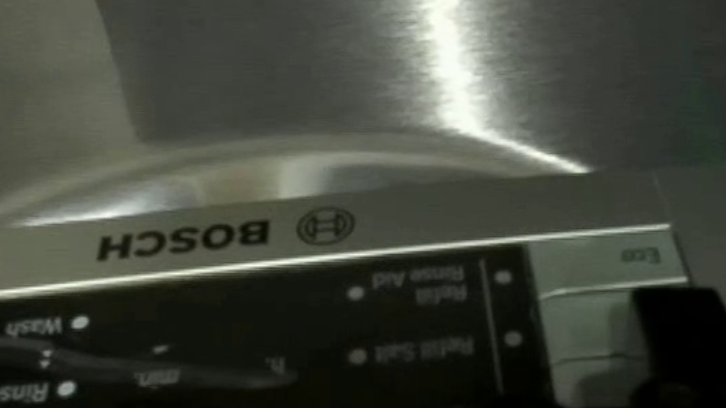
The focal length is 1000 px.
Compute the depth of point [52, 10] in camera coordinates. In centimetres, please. 34.0cm
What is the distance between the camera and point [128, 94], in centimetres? 29.1cm
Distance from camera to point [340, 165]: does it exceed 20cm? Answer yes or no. Yes
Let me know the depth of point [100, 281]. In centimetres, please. 20.1cm
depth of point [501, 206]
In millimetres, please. 204mm
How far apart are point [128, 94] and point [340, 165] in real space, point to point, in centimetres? 7.4cm
